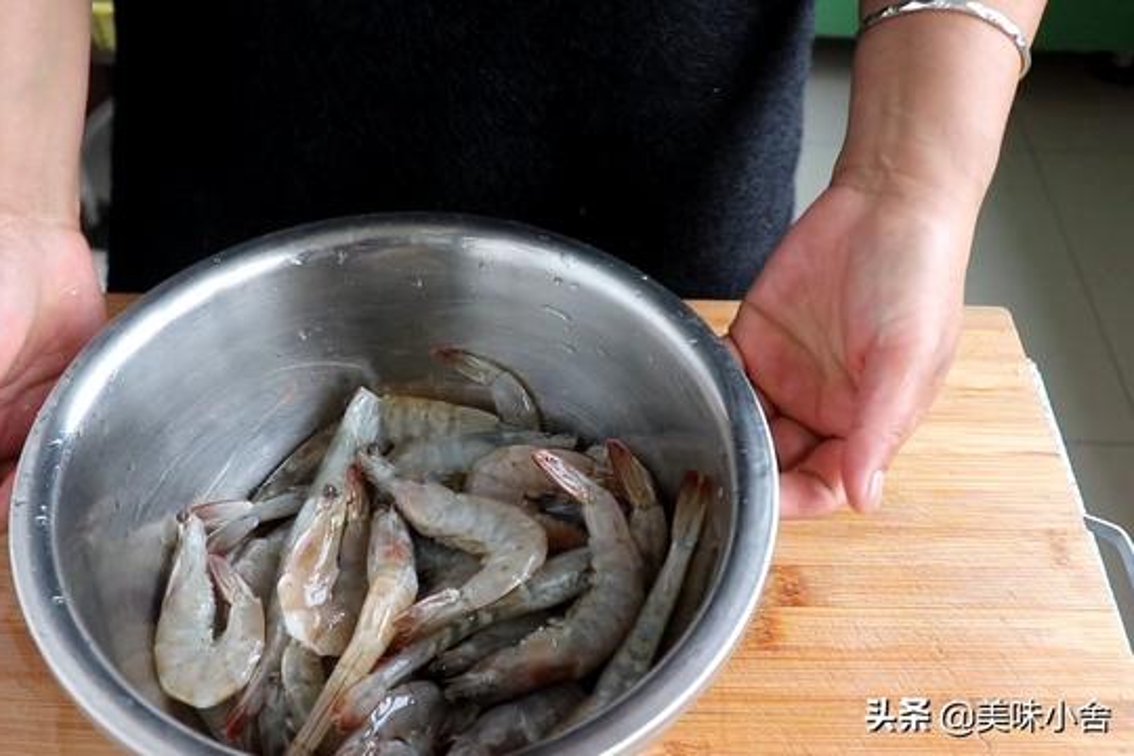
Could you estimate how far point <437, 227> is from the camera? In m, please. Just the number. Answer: 0.698
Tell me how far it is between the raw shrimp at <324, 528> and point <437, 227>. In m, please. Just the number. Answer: 0.116
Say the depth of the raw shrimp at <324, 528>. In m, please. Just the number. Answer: 0.681
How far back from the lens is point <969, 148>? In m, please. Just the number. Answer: 0.672
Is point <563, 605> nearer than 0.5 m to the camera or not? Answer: no
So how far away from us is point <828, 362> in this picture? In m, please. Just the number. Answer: 0.681
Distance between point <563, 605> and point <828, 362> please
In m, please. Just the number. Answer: 0.127
